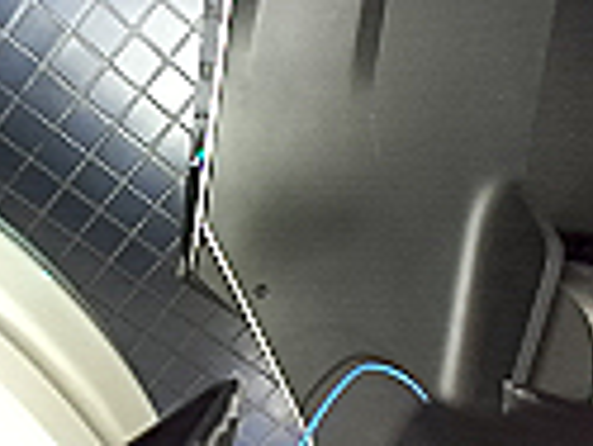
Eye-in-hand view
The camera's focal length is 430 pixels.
Distance between the spot at pixel column 215, row 206 and the dark tiled floor located at column 73, row 130 please Answer: 376 mm.
please estimate depth for the dark tiled floor located at column 73, row 130 Answer: 549 mm.
depth from camera for the spot at pixel column 505, row 225 Answer: 297 mm.
